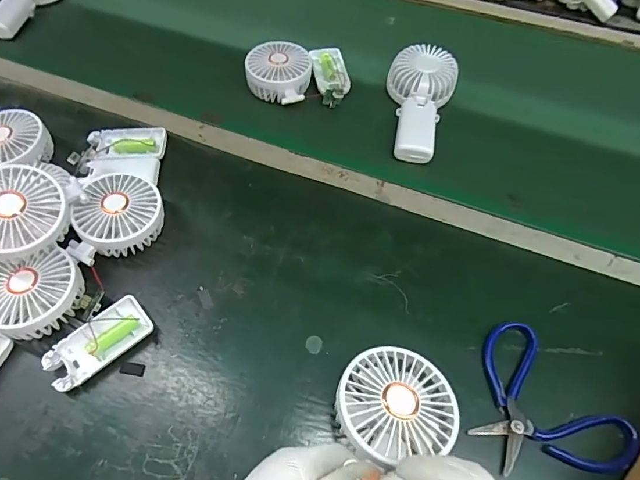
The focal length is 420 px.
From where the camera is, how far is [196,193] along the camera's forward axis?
1.546 ft

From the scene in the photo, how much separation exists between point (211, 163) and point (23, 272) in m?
0.231

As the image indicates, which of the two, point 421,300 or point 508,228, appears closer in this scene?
point 421,300

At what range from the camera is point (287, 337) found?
0.397m

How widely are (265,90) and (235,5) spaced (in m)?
0.286

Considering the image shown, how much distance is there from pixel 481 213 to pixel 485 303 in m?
0.107

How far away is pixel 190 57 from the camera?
0.613m

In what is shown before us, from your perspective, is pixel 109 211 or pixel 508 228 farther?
pixel 508 228

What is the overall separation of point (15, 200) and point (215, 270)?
19.2 cm

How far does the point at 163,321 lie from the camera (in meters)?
0.398

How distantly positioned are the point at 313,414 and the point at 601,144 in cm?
55.8

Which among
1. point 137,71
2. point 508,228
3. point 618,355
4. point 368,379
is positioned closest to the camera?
point 368,379

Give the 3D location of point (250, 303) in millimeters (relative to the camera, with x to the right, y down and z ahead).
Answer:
(-70, 63, 413)

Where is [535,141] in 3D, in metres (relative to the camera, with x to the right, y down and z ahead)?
(0.319, -0.147, 0.662)

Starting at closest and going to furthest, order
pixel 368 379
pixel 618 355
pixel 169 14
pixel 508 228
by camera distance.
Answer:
pixel 368 379
pixel 618 355
pixel 508 228
pixel 169 14

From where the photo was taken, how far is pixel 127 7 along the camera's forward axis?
704mm

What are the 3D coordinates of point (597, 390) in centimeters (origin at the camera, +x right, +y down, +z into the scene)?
(23.7, 13.0, 38.8)

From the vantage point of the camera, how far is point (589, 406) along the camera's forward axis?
1.249 ft

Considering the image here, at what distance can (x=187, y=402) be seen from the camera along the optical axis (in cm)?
36.1

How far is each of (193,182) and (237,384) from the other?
0.777 ft

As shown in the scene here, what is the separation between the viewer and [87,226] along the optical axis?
15.53 inches

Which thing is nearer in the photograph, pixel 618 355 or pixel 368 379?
pixel 368 379

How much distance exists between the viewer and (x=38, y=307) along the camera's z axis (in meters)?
0.364
